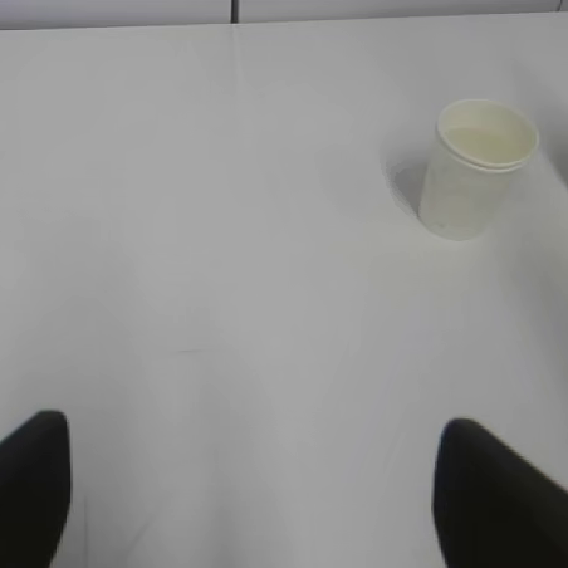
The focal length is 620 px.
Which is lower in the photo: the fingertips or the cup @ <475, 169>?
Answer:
the fingertips
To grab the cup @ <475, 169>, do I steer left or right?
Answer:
right
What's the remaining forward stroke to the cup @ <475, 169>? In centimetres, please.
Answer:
32
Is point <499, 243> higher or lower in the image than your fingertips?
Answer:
higher
